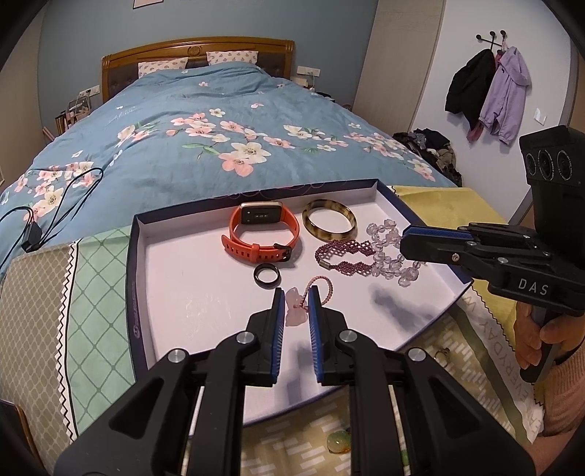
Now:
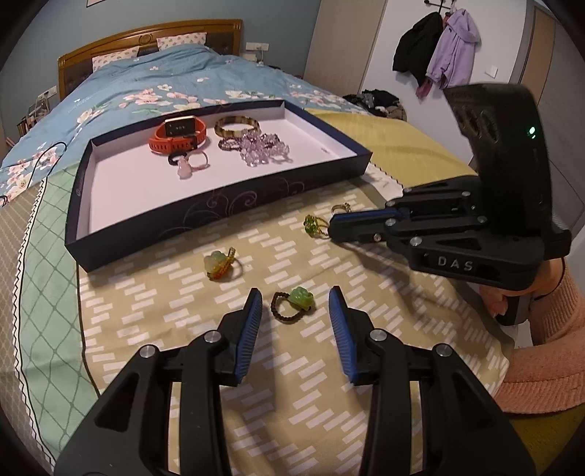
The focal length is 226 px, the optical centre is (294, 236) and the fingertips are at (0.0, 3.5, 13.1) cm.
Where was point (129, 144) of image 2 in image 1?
[190, 225]
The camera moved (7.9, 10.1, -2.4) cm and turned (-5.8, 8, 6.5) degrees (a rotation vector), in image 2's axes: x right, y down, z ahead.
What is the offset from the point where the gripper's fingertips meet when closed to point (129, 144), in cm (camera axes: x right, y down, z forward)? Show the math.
In image 1: (190, 225)
Lens distortion: too large to triangulate
Depth by eye: about 21.1 cm
Right of the camera: about -20.9 cm
Down from the camera: about -11.6 cm
From the fingertips = (right, down, depth) - fingertips = (-20.9, -11.6, 21.1) - (0.0, 3.5, 13.1) = (-20.9, -15.1, 8.0) cm
Would the fingertips close on that exact spot? no
